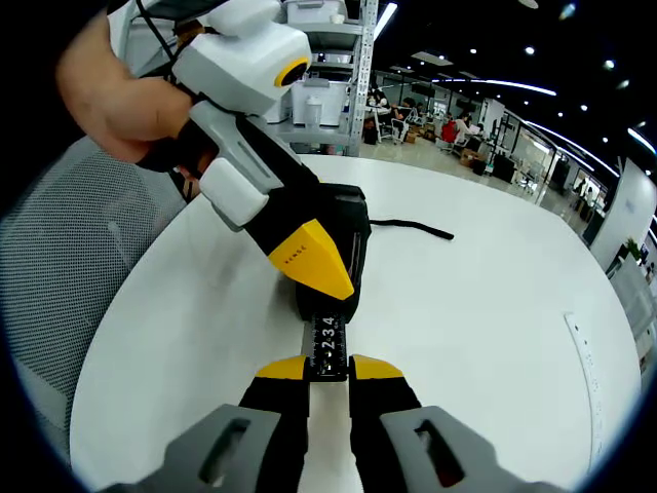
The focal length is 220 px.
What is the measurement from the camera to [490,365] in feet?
0.418

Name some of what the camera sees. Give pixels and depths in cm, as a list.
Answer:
- blade (329, 339): 12.7 cm

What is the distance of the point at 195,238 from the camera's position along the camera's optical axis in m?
0.216

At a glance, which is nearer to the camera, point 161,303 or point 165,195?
point 161,303

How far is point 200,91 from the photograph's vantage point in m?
0.082

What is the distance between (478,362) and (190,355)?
0.730 ft

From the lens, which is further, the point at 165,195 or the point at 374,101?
the point at 374,101

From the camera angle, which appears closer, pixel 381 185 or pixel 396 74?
pixel 381 185

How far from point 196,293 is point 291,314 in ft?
0.290

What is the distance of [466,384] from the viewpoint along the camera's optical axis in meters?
0.118

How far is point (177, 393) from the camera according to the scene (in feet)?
0.317

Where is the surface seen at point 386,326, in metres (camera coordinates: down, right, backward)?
(0.055, 0.042, -0.157)

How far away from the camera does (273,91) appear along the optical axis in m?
0.113

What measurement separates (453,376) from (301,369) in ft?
0.385

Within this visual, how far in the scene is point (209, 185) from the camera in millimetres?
94

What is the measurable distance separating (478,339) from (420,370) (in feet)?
0.222

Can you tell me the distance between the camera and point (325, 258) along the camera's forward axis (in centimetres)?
12.0

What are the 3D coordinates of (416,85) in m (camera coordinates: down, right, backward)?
(-4.384, 2.194, -4.066)
